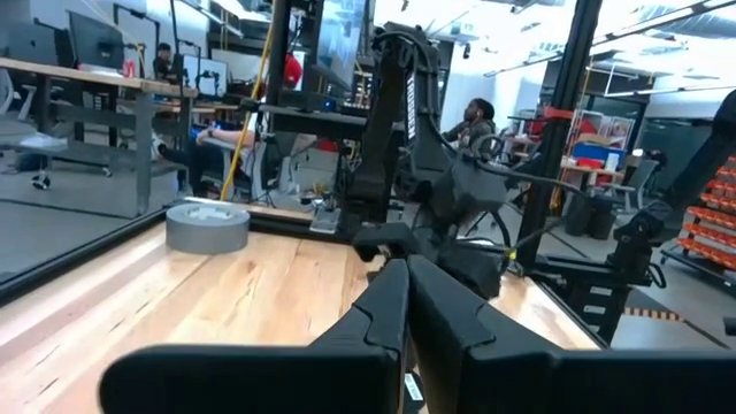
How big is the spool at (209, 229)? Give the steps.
True span: about 13.2 cm
Edges: (166, 229), (248, 229)
Span in pixels = 248 - 166 = 82 px
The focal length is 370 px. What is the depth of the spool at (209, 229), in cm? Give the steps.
Distance = focal length * true span / span in pixels = 370 * 13.2 / 82 = 59.6 cm
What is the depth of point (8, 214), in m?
2.19
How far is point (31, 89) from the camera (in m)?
2.70
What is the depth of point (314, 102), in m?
1.12
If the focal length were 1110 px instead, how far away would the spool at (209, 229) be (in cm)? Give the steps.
Distance = focal length * true span / span in pixels = 1110 * 13.2 / 82 = 178.7 cm
